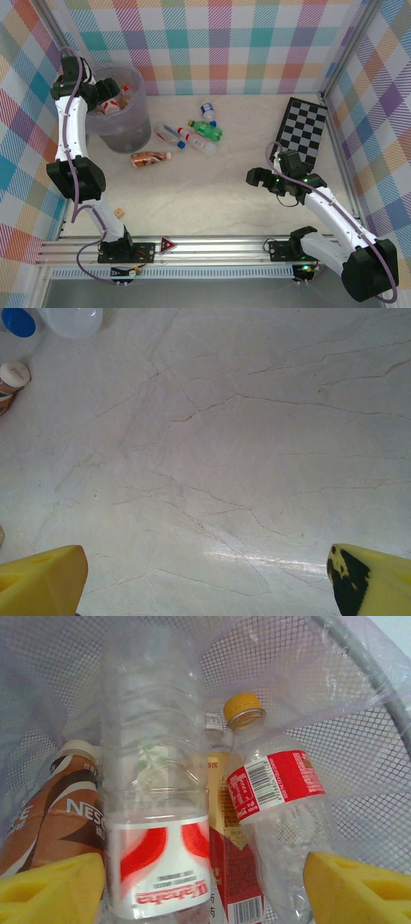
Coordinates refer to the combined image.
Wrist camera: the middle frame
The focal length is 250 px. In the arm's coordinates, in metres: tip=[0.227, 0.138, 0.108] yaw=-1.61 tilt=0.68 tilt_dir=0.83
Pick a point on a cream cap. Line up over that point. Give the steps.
Cream cap: pixel (13, 375)
Spot straight below the gripper: (281, 506)
Offset right in the picture ≈ -0.351 m
Offset up in the picture ≈ 0.148 m
Picture right, in the arm's axes = (cos(yaw), sin(yaw)) = (cos(-1.61), sin(-1.61)) = (-0.039, -0.999)
Picture up, in the arm's axes = (-sin(yaw), cos(yaw)) = (0.999, -0.039)
Move = offset right * picture right + offset up * picture up = -0.351 * (-0.039, -0.999) + 0.148 * (0.999, -0.039) = (0.162, 0.345) m
New position = tip + move = (0.227, 0.138) + (0.162, 0.345) = (0.389, 0.483) m
Distance to move = sqrt(0.162^2 + 0.345^2) = 0.381 m
Already lined up (within 0.02 m)? 0.381 >= 0.02, so no
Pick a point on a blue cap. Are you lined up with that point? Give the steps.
Blue cap: pixel (18, 321)
Spot straight below the gripper: (281, 506)
Offset right in the picture ≈ -0.291 m
Offset up in the picture ≈ 0.197 m
Picture right, in the arm's axes = (cos(yaw), sin(yaw)) = (cos(-1.61), sin(-1.61)) = (-0.039, -0.999)
Picture up, in the arm's axes = (-sin(yaw), cos(yaw)) = (0.999, -0.039)
Move = offset right * picture right + offset up * picture up = -0.291 * (-0.039, -0.999) + 0.197 * (0.999, -0.039) = (0.208, 0.283) m
New position = tip + move = (0.227, 0.138) + (0.208, 0.283) = (0.435, 0.421) m
Distance to move = sqrt(0.208^2 + 0.283^2) = 0.351 m
Lined up (within 0.02 m)? 0.351 >= 0.02, so no
